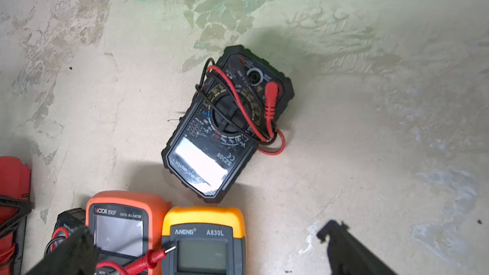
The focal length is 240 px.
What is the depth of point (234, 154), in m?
0.198
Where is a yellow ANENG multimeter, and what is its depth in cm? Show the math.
Pixel: (205, 266)
Opposite edges: (161, 264), (245, 263)
Size in pixels = √((245 − 161)² + (264 − 263)²) = 84 px
Physical size ≈ 6.9 cm
Depth = focal length × physical size ÷ size in pixels = 240 × 6.9 ÷ 84 = 19.7 cm
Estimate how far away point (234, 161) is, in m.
0.198
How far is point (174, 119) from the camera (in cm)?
27.0
